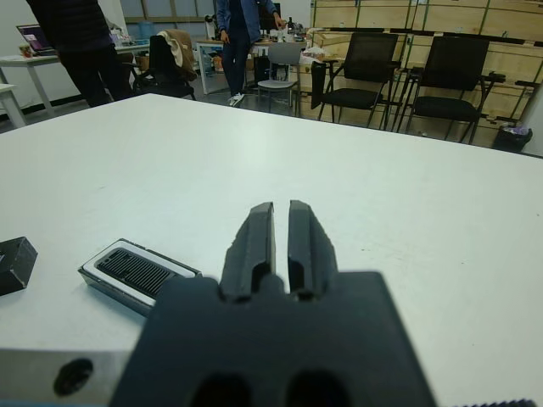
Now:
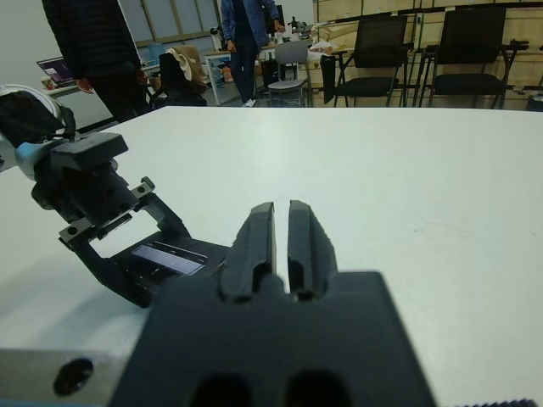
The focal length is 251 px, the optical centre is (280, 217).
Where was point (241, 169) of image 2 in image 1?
[226, 171]
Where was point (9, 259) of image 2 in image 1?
out of view
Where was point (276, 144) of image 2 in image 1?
[262, 150]
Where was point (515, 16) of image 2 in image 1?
[497, 50]
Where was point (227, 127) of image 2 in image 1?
[215, 125]
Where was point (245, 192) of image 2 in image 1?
[228, 196]
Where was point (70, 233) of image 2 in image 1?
moved
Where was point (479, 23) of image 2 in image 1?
[463, 52]
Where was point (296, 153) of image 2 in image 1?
[281, 162]
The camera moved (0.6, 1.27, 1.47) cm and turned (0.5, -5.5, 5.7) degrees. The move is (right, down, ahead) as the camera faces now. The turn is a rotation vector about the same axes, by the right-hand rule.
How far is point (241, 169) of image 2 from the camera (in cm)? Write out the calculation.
Match in image 1: (226, 171)
Lens distortion: small
With the camera's turn undone = (226, 171) rotated by (-0.5, 5.5, -5.7) degrees = (247, 178)
Shift in y = 178 - 169 = 9 px, too small to triangulate
Depth ≈ 37.7 cm
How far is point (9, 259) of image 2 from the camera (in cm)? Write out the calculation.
Match in image 1: out of view, so can't triangulate
Depth ≈ 28.4 cm
